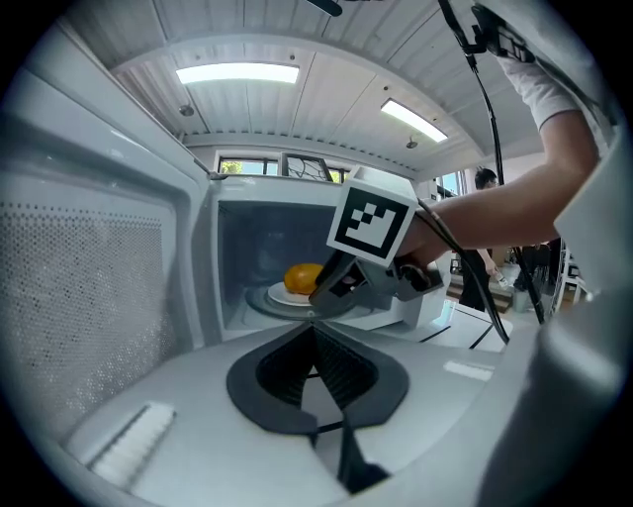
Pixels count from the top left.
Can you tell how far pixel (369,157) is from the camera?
290.3 cm
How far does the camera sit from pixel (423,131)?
143.1 cm
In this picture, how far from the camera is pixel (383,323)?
25.4 cm
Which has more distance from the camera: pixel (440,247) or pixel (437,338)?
Pixel (437,338)
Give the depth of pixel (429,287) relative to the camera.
15.2 cm
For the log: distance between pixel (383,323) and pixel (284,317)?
18.4 cm
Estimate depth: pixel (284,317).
22.7 cm
